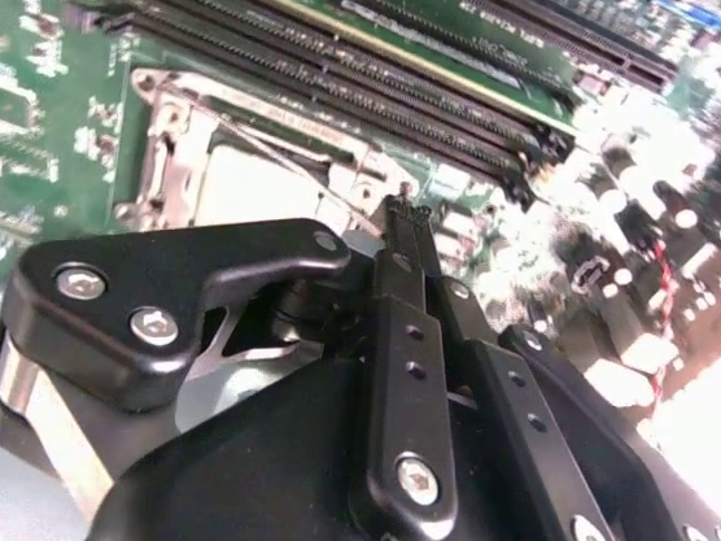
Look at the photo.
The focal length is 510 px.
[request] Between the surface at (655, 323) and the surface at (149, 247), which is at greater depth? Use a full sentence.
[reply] Comparing how far the surface at (655, 323) and the surface at (149, 247) are from the camera, the farther is the surface at (655, 323).
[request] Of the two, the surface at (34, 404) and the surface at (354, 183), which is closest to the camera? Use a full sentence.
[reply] Of the surface at (34, 404) and the surface at (354, 183), the shallower in depth is the surface at (34, 404).
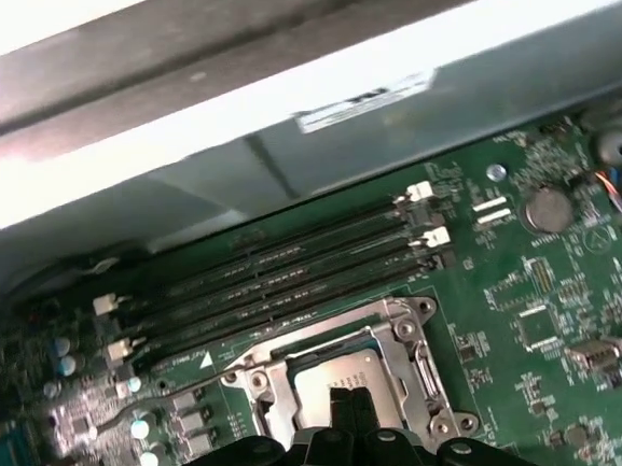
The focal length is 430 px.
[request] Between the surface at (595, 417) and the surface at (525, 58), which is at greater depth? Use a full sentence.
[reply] Comparing how far the surface at (595, 417) and the surface at (525, 58) are from the camera, the farther is the surface at (595, 417).
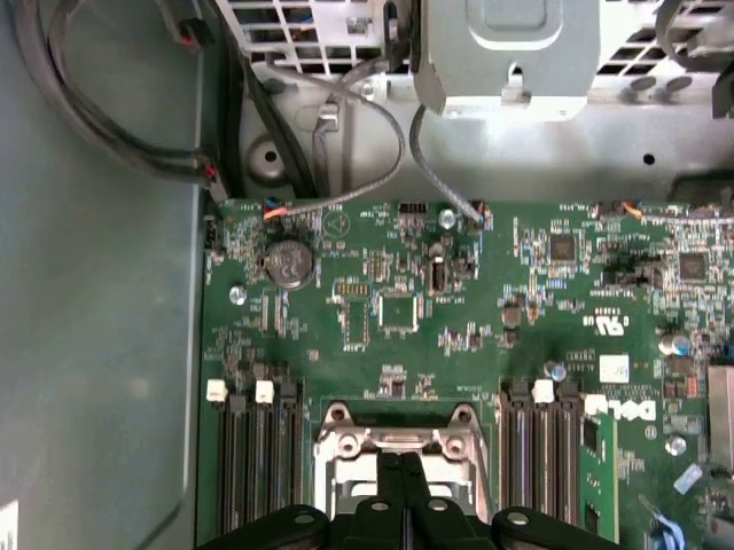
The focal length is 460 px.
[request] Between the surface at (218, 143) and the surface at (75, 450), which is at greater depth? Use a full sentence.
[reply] Comparing how far the surface at (218, 143) and the surface at (75, 450) are from the camera, the farther is the surface at (218, 143).
